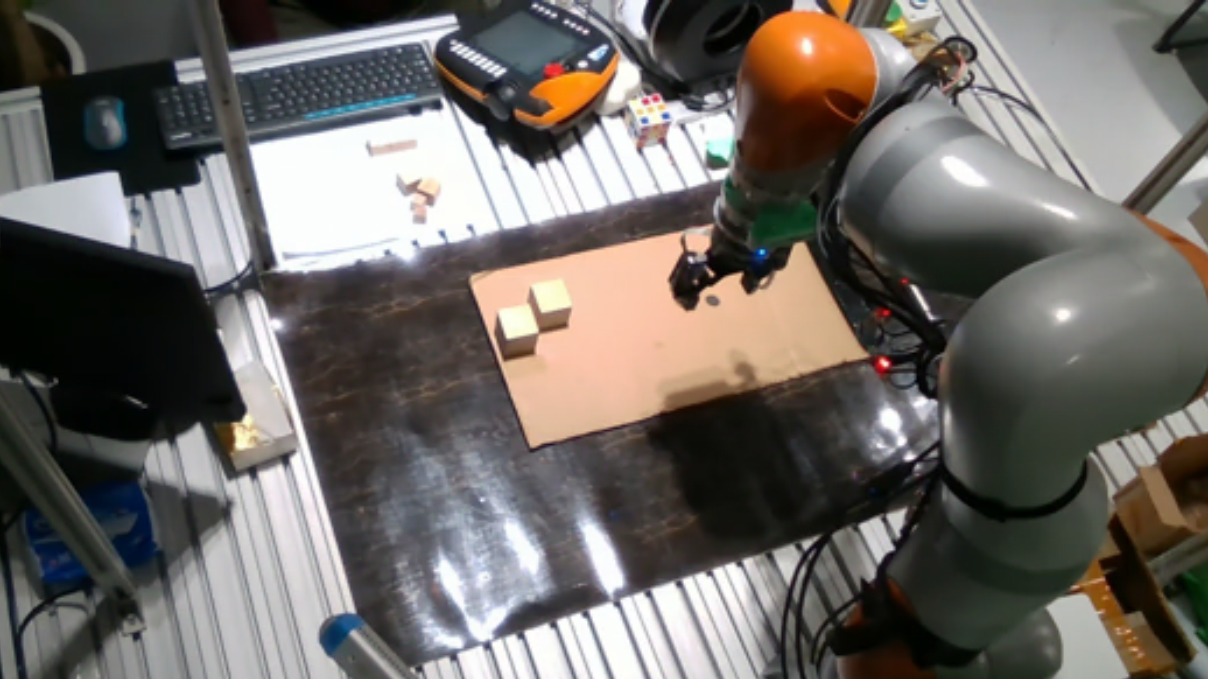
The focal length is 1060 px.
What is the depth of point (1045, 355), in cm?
69.2
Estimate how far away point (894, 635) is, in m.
0.930
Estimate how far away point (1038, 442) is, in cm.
72.2
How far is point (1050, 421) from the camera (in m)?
0.708
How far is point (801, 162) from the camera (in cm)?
102.2
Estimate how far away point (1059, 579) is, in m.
0.842
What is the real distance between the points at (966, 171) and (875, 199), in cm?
7.2
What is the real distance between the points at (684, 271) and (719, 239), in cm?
6.0
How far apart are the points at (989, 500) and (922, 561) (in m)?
0.127
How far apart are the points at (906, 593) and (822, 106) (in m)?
0.440
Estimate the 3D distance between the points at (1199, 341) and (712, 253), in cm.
60.1
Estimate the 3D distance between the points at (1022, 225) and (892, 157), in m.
0.116
